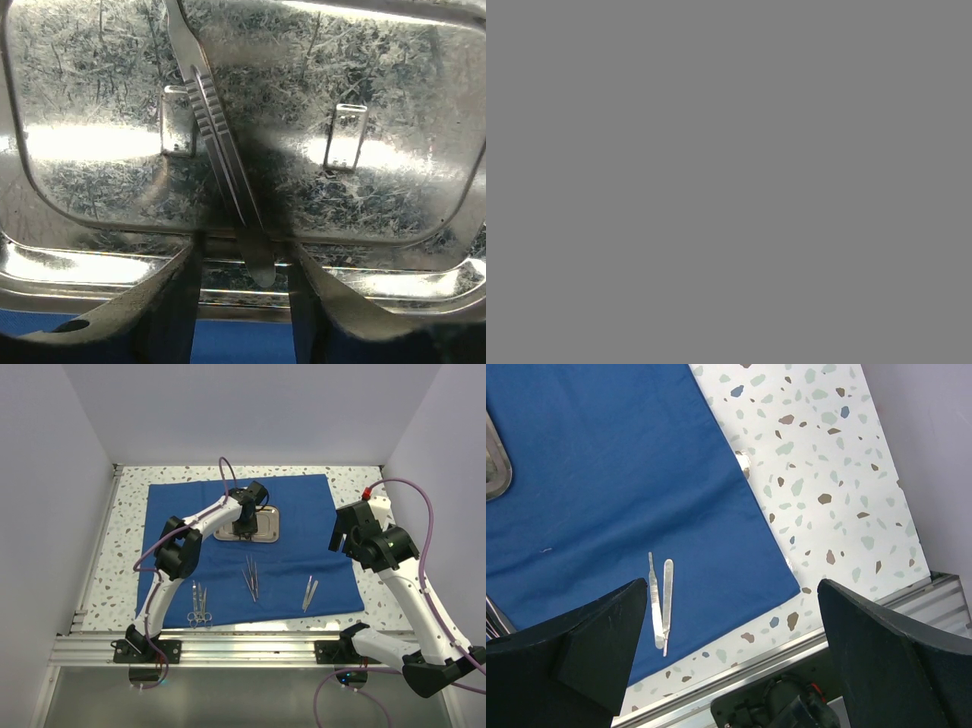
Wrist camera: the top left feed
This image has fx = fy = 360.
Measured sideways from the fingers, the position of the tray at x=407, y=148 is 6.1 centimeters to the right.
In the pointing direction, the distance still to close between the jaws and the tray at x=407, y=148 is 1.9 centimeters.
